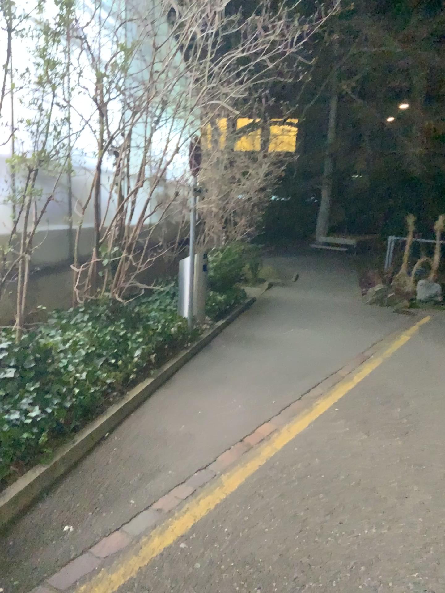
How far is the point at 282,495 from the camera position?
9.24 feet

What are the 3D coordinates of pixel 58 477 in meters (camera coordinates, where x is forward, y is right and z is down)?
(2.83, -0.94, 1.07)

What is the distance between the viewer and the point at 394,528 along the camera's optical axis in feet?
8.40

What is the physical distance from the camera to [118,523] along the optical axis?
249 cm

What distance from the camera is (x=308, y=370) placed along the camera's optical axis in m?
4.99

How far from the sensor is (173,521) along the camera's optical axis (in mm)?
2531

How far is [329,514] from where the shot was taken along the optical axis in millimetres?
2658

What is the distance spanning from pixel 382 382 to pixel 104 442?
278cm

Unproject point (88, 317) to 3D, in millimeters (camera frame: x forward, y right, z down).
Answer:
(4617, -1249, 256)

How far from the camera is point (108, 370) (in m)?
3.96

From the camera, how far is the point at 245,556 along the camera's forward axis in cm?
230

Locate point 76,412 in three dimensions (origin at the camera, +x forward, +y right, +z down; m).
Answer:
(3.32, -0.98, 0.82)

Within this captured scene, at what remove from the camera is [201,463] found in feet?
10.3

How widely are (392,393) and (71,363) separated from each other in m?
2.82

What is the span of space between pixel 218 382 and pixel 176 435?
114 centimetres

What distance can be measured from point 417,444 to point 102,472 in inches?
86.5

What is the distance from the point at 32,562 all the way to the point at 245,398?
2.33 metres

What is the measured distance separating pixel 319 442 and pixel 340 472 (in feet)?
1.36
